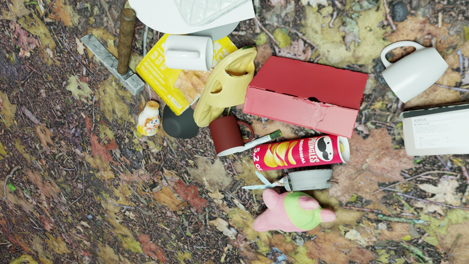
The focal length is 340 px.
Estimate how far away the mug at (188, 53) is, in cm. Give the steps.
Edges: (164, 52), (213, 52)
Real span across the line of sight ~ 10.6 cm
Span in pixels = 213 - 164 = 49 px
Depth = focal length * real span / span in pixels = 340 * 10.6 / 49 = 73.6 cm
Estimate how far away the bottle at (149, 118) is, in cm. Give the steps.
Edges: (152, 100), (146, 135)
Real span across the line of sight ~ 10.5 cm
Span in pixels = sqrt((152 - 146)**2 + (135 - 100)**2) = 36 px
Depth = focal length * real span / span in pixels = 340 * 10.5 / 36 = 99.2 cm
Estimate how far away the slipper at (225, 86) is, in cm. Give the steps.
Edges: (242, 48), (206, 126)
Real span across the line of sight ~ 20.4 cm
Span in pixels = sqrt((242 - 206)**2 + (126 - 48)**2) = 86 px
Depth = focal length * real span / span in pixels = 340 * 20.4 / 86 = 80.7 cm
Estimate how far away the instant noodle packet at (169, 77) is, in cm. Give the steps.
Edges: (228, 37), (167, 105)
Real span across the line of sight ~ 22.2 cm
Span in pixels = sqrt((228 - 167)**2 + (105 - 37)**2) = 91 px
Depth = focal length * real span / span in pixels = 340 * 22.2 / 91 = 82.9 cm
